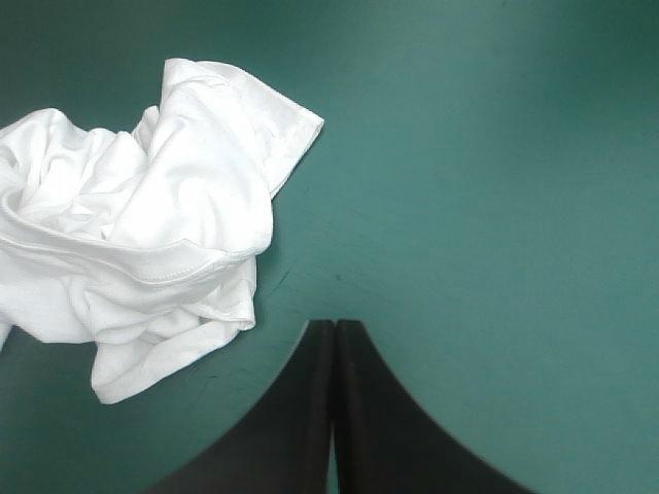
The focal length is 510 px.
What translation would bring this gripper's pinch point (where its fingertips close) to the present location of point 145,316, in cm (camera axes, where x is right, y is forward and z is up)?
(-11.6, 19.7, -2.6)

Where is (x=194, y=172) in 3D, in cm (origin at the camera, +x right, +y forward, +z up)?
(-8.9, 33.6, 3.4)

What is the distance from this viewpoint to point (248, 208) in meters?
0.336

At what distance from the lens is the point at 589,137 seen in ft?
1.232

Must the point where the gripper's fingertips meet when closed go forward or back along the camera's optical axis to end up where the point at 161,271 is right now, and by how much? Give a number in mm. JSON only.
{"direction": "forward", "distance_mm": 164}

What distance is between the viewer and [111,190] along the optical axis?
1.107ft

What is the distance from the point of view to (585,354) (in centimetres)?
34.5

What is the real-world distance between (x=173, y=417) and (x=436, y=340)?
0.182 meters

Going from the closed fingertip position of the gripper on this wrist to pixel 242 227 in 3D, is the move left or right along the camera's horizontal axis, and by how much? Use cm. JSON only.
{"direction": "left", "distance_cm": 5.7}

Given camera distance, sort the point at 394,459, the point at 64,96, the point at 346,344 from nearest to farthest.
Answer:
the point at 394,459 → the point at 346,344 → the point at 64,96

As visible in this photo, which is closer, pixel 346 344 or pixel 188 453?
pixel 346 344

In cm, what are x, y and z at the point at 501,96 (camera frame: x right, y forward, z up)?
(13.0, 38.2, 9.5)

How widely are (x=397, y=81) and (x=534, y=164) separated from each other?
11.7 centimetres

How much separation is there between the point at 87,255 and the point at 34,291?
4.8 cm

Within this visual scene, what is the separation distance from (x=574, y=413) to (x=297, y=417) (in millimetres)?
322

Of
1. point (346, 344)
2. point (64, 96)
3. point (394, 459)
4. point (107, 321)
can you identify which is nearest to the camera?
point (394, 459)

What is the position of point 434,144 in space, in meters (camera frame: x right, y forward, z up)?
(0.078, 0.375, 0.058)

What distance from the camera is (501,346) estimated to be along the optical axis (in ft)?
1.135

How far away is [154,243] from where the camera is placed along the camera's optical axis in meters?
0.314

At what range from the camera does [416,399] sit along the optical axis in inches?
13.36

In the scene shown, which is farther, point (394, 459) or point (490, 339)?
point (490, 339)

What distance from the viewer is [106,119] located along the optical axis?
1.238ft

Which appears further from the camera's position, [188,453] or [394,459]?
[188,453]

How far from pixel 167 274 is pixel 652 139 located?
35.1 centimetres

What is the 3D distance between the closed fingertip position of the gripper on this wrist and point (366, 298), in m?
0.232

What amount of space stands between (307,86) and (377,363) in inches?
12.44

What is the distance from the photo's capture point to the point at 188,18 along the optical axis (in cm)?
39.5
